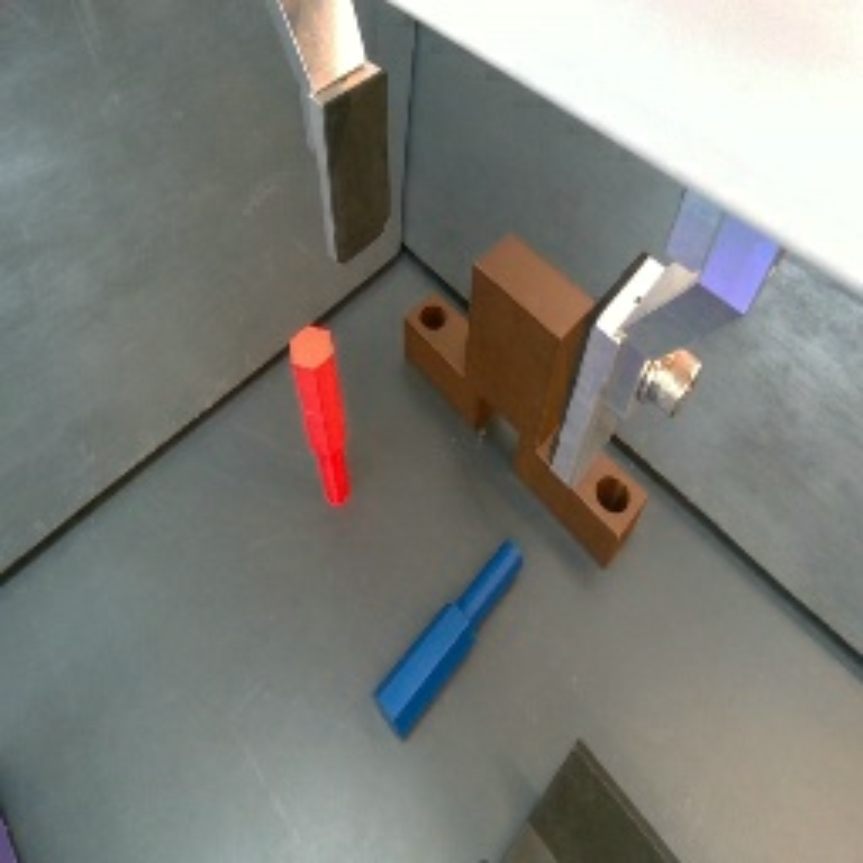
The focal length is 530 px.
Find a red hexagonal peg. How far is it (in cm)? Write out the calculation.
Location: (321, 412)
Opposite edges: (308, 329), (335, 502)
Size in the image = √((335 − 308)² + (502 − 329)²) = 175 px
Physical size ≈ 9.6 cm
Distance = focal length × physical size / size in the image = 530 × 9.6 / 175 = 29.1 cm
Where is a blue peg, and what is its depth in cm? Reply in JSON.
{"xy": [450, 642], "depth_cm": 27.3}
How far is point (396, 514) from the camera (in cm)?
33.2
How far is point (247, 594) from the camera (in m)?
0.306
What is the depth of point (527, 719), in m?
0.275
